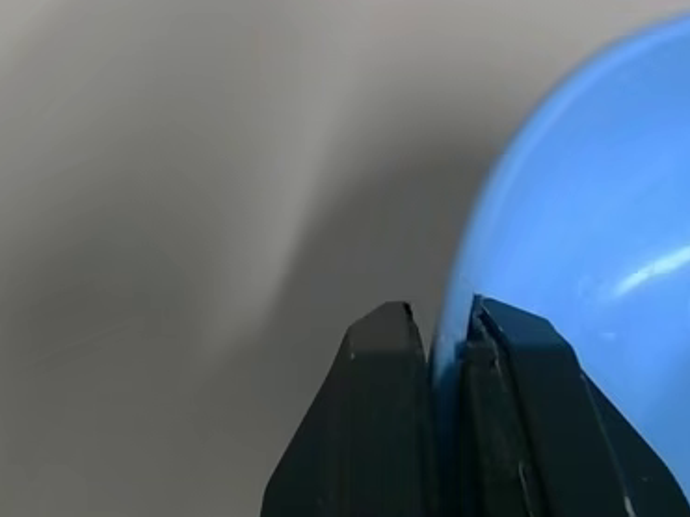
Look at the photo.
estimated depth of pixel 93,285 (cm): 14.3
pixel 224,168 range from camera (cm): 16.4
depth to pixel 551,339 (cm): 7.6
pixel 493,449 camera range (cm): 6.6
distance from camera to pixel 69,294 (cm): 14.1
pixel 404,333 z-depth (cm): 7.9
